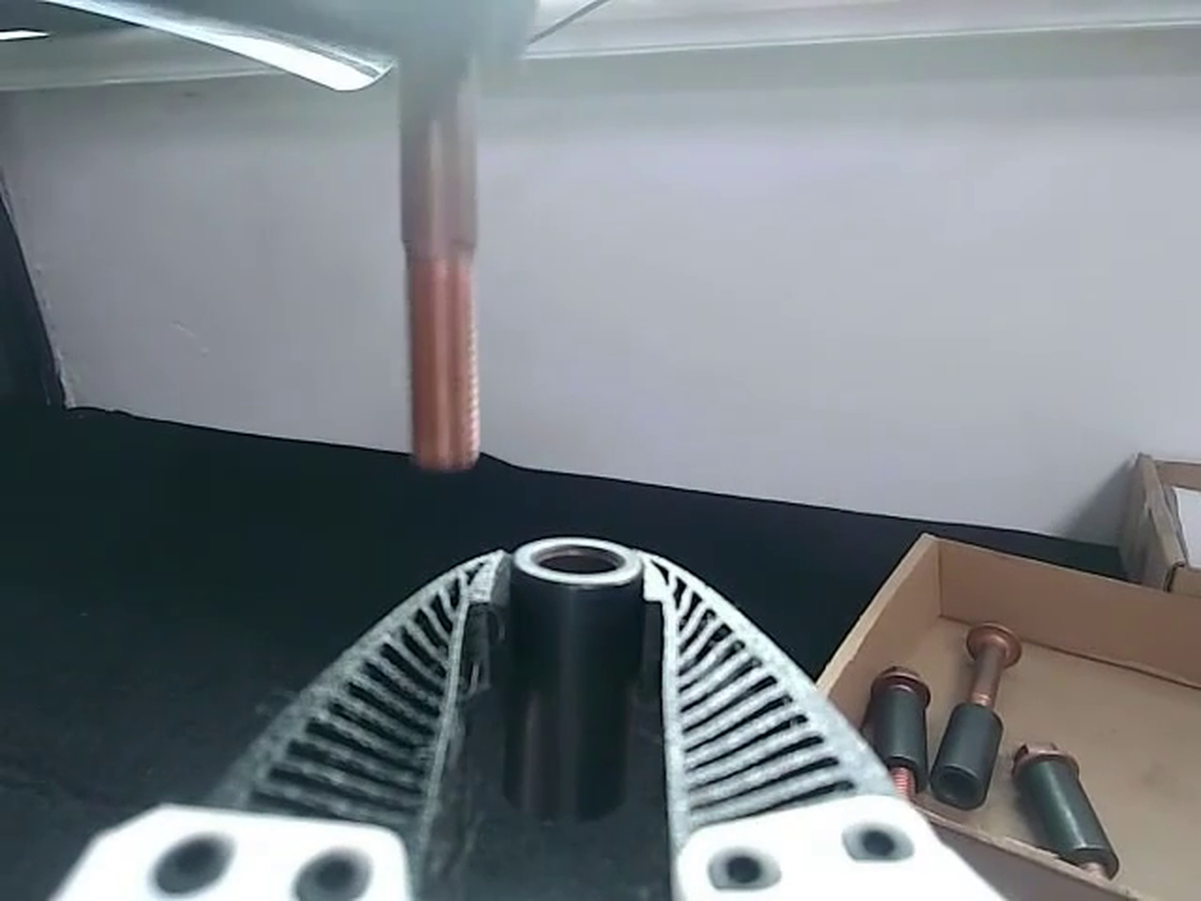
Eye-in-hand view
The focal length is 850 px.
Operator: Can you estimate how far the black sleeve at (571, 674) is from the box at (1108, 622)? [centimetres] Answer in JSON.
Robot: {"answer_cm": 31.6}
Operator: To grasp the black sleeve, what opening width is needed? [centimetres] Answer in JSON.
Robot: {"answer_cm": 1.8}
Operator: How long is the black sleeve physically? [centimetres] Answer in JSON.
Robot: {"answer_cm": 4.0}
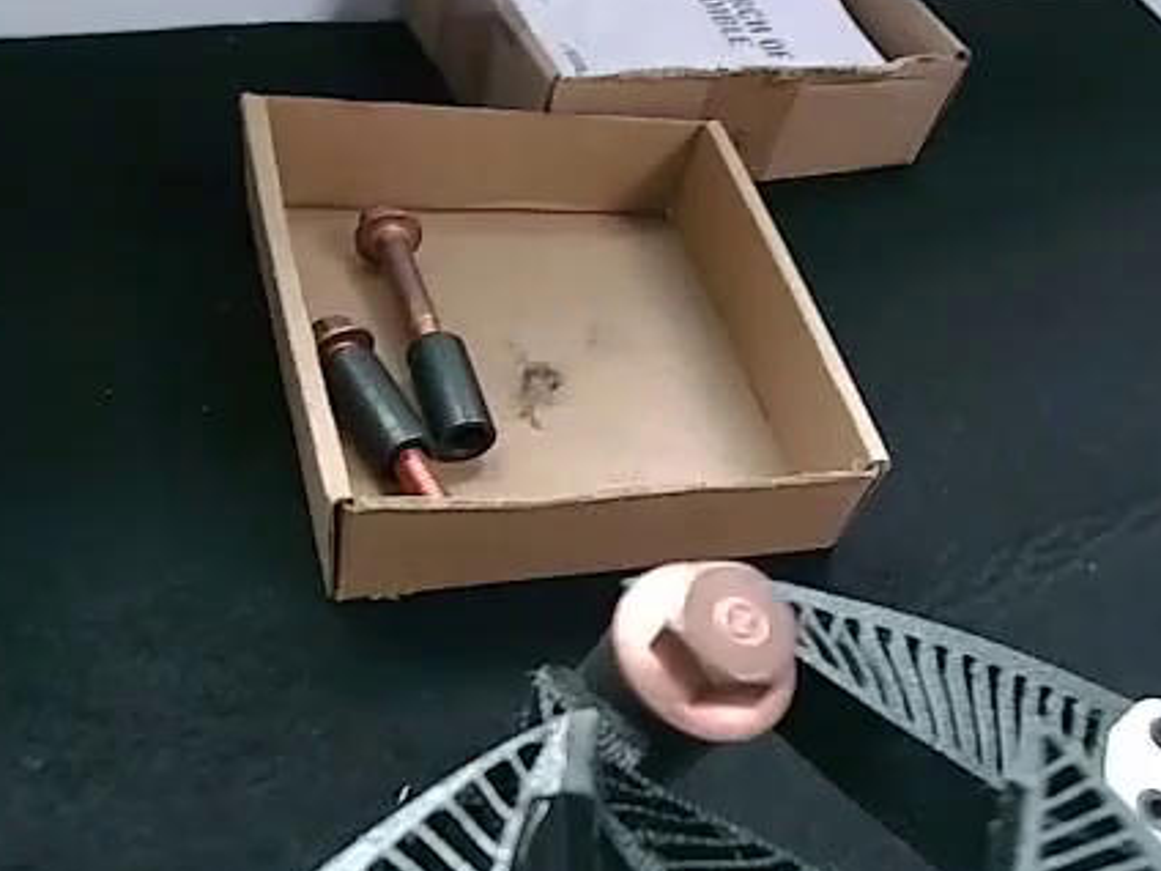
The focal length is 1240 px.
Operator: To grasp the bolt, what opening width is needed? [centimetres] Answer in JSON.
Robot: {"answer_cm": 1.9}
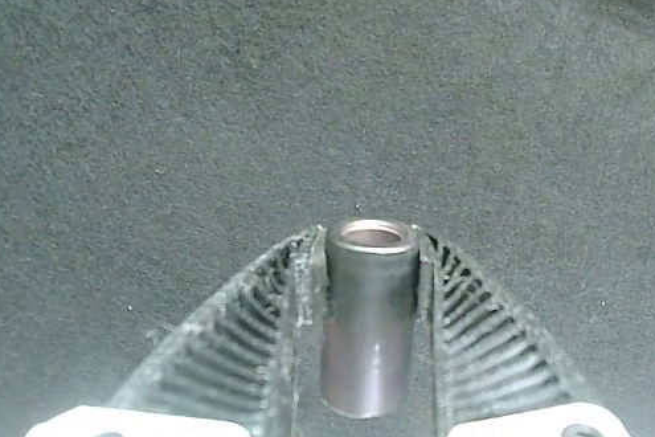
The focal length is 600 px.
Operator: To grasp the dark sleeve, what opening width is needed? [centimetres] Answer in JSON.
Robot: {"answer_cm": 1.9}
